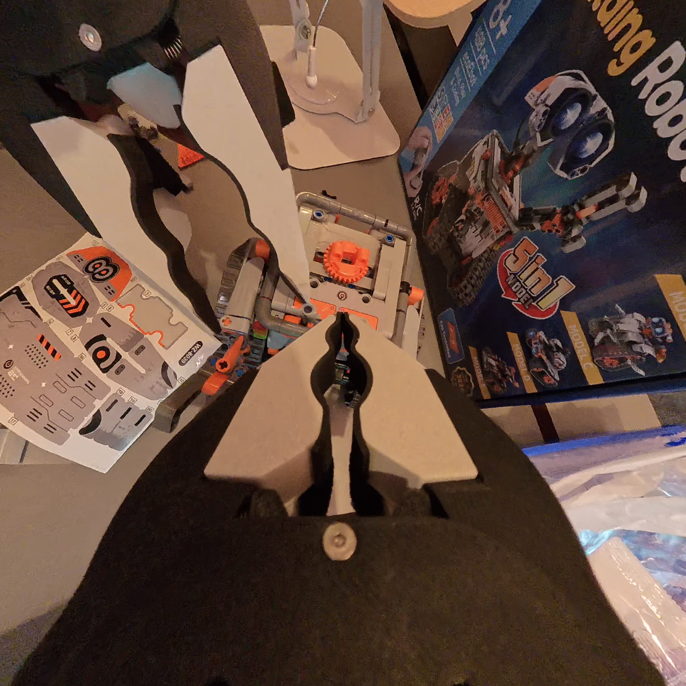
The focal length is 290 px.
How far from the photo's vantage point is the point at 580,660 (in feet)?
0.125

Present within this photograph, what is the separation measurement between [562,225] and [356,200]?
220 mm

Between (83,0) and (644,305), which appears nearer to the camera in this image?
(83,0)

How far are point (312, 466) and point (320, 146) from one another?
38.4 centimetres

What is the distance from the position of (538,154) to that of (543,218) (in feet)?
0.147

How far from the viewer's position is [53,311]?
0.218m

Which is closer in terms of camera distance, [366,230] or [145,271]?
[145,271]

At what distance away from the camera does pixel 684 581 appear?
0.209 m

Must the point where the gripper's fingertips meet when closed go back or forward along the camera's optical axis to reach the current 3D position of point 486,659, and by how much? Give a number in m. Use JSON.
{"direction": "back", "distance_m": 0.114}

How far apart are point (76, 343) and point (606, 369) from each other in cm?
34.7

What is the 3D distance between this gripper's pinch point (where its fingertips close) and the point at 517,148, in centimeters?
19.2

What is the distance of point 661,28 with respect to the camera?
0.141m

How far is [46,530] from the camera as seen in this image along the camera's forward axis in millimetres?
197

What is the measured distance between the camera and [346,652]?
0.038 meters

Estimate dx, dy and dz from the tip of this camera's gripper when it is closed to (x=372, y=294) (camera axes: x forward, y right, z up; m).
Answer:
(0.026, 0.018, 0.015)

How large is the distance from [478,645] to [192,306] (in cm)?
15.5

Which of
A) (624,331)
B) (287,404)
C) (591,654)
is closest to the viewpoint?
(591,654)

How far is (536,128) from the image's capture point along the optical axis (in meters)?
0.199

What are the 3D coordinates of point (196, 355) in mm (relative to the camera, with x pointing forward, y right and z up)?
(207, -105, -9)

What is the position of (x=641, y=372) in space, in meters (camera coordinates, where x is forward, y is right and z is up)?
(0.154, 0.159, -0.016)

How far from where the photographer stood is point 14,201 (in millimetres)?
251

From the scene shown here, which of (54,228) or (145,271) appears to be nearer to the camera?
(145,271)

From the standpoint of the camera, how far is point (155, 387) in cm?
20.4

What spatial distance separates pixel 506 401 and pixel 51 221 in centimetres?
42.0

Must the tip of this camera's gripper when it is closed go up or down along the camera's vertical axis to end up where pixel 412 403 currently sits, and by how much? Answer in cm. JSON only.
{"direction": "down", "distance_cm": 3.2}

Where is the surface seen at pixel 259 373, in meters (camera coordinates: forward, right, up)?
(0.092, -0.027, -0.010)

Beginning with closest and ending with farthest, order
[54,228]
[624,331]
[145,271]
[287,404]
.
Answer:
[287,404], [145,271], [624,331], [54,228]
